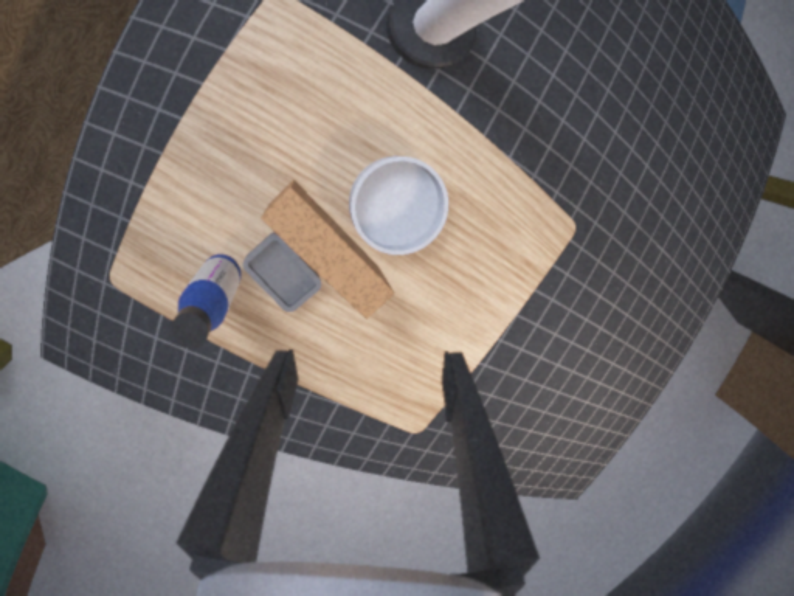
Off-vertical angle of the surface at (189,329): 90 degrees
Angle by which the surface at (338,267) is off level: 0 degrees
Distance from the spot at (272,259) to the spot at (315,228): 10 cm
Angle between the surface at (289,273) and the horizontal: 0 degrees
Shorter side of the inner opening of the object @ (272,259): 4 cm
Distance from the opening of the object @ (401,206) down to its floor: 2 cm
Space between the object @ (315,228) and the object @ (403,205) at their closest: 1 cm
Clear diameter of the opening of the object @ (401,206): 9 cm
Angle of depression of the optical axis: 64 degrees
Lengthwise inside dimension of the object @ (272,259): 7 cm
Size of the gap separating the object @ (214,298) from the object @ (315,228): 7 cm
